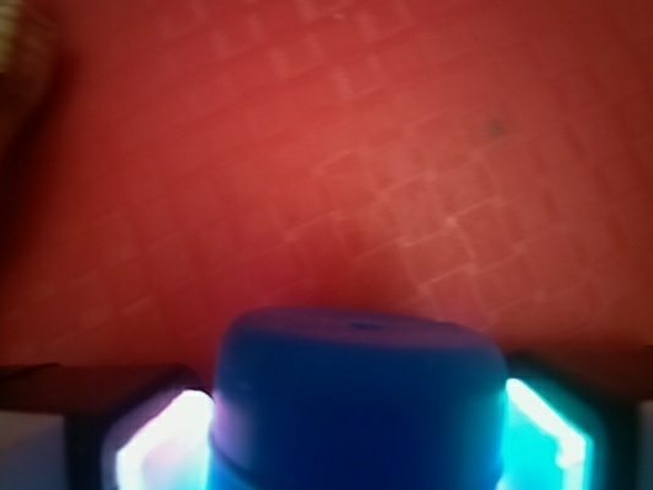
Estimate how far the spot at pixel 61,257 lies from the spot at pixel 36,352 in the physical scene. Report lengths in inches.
0.9
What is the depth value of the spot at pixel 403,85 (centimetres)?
7.8
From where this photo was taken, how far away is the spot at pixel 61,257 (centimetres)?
8.7
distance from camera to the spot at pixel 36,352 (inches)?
3.4
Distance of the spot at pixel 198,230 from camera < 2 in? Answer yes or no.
no
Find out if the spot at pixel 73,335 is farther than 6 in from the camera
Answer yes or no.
no
